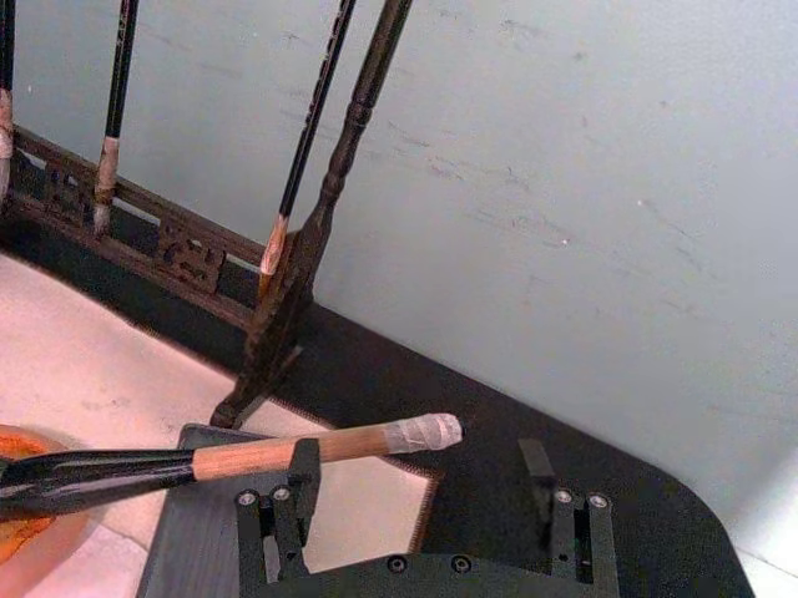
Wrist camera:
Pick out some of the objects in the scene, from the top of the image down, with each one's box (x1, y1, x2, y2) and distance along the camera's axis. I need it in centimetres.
1. large calligraphy brush: [94, 0, 138, 237], 30.1 cm
2. dark wooden brush rack: [4, 0, 411, 427], 31.7 cm
3. large calligraphy brush: [258, 0, 355, 300], 28.5 cm
4. white felt mat: [0, 254, 434, 571], 30.6 cm
5. large calligraphy brush: [0, 414, 463, 520], 18.6 cm
6. orange and white bowl: [0, 425, 89, 598], 20.9 cm

